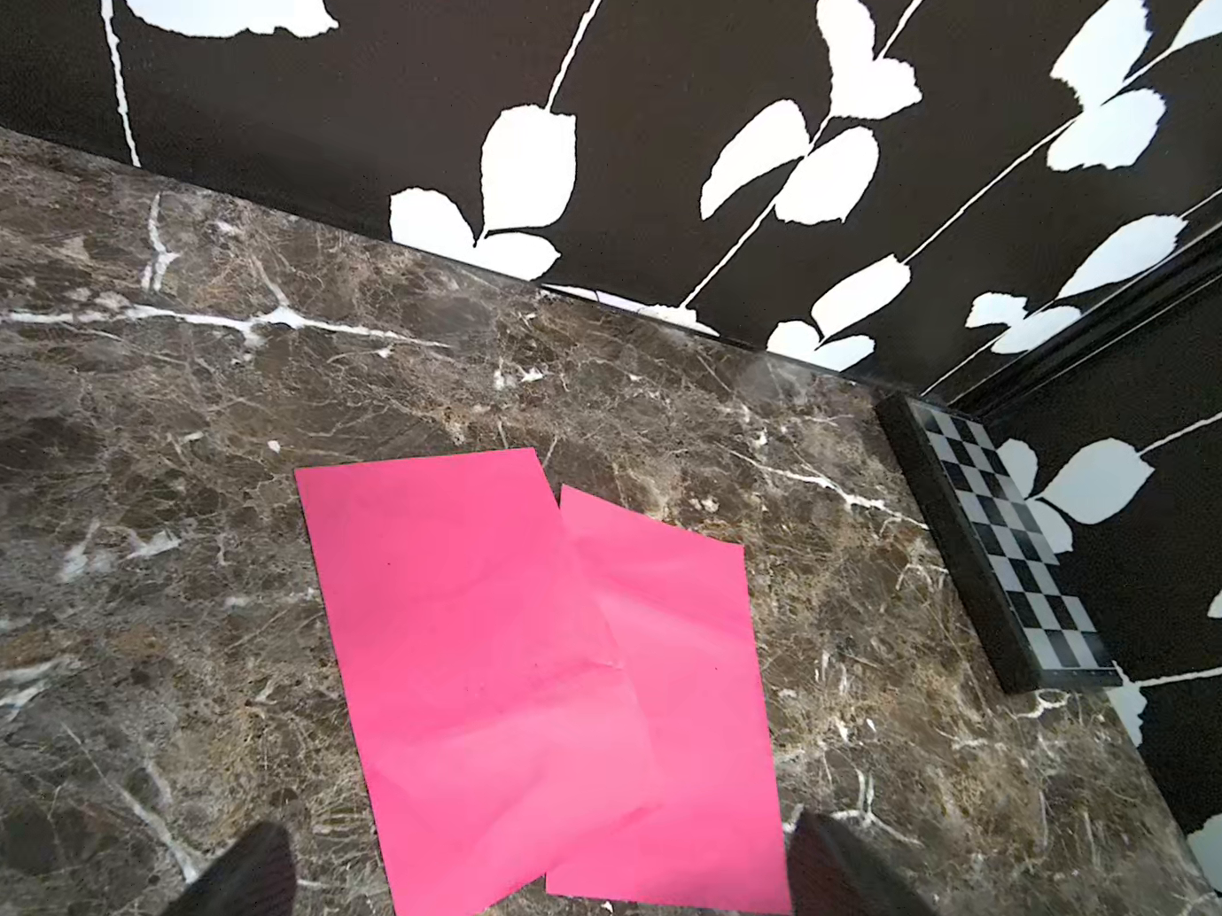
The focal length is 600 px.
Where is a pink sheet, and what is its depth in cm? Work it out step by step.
Position in the image: (700, 854)
Edges: (668, 904), (682, 530)
Size in pixels = √((682 − 668)² + (904 − 530)²) = 374 px
Actual size ≈ 20.9 cm
Depth = focal length × actual size / size in pixels = 600 × 20.9 / 374 = 33.5 cm
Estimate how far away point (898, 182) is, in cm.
48.0
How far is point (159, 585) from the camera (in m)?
0.26
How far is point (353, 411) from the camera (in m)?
0.34
